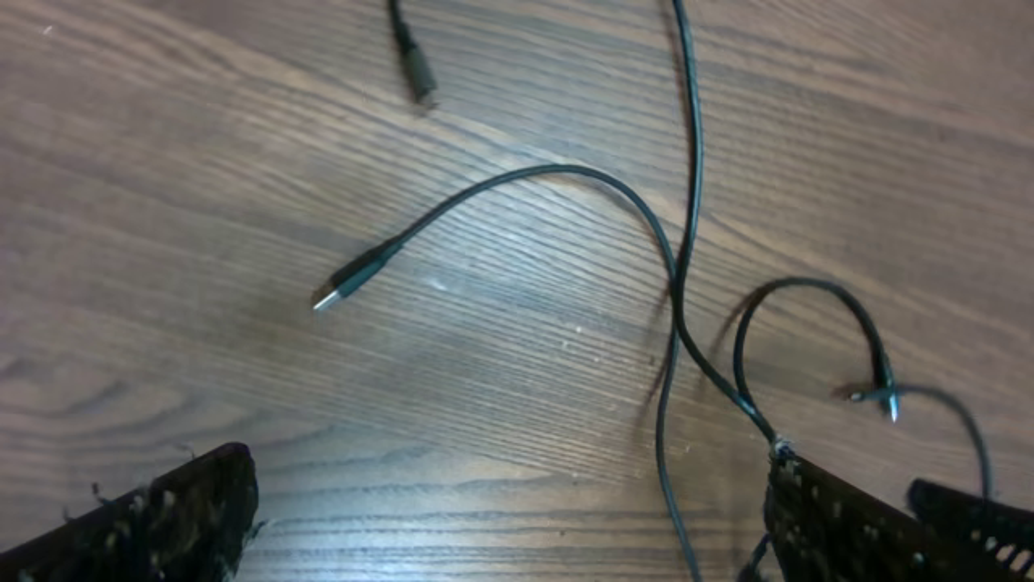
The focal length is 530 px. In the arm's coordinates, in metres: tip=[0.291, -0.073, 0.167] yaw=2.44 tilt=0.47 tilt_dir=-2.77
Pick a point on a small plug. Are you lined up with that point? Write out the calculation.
Small plug: pixel (367, 264)
Spot straight below the gripper: (433, 343)
Error right in the image: about -0.032 m
Error up in the image: about 0.040 m
Image right, in the arm's axes = (cos(yaw), sin(yaw)) = (cos(2.44), sin(2.44)) = (-0.764, 0.645)
Image up, in the arm's axes = (-sin(yaw), cos(yaw)) = (-0.645, -0.764)
Move = error right * image right + error up * image up = -0.032 * (-0.764, 0.645) + 0.040 * (-0.645, -0.764) = (-0.001, -0.051) m
Goal = tip + move = (0.291, -0.073) + (-0.001, -0.051) = (0.290, -0.124) m
Distance to move = sqrt((-0.001)^2 + (-0.051)^2) = 0.051 m
Lined up (within 0.02 m)? 0.051 >= 0.02, so no
